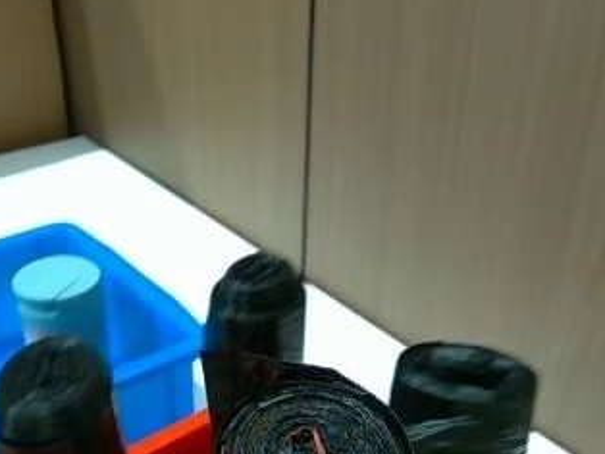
Operator: Point to any tub, then give the depth in centimetres. Answer 'N/A' if you can't see it.
Robot: (58, 297), 41.6 centimeters
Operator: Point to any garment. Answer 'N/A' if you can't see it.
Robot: N/A
